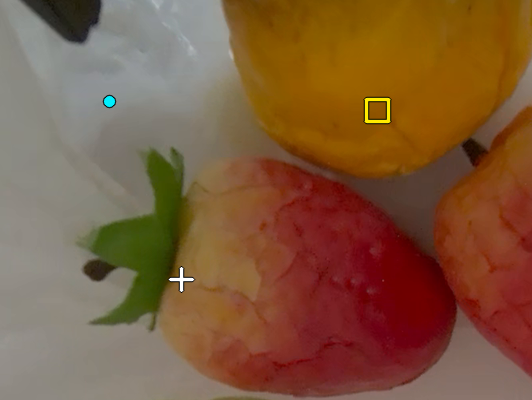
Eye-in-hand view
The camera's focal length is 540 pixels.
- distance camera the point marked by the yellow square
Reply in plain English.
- Looks like 10.2 centimeters.
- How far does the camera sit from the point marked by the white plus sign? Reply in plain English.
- About 12.7 centimeters from the camera.
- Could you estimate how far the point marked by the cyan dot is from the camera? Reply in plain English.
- Around 17.3 centimeters.
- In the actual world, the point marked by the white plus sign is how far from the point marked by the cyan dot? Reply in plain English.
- Somewhere around 6.7 centimeters.
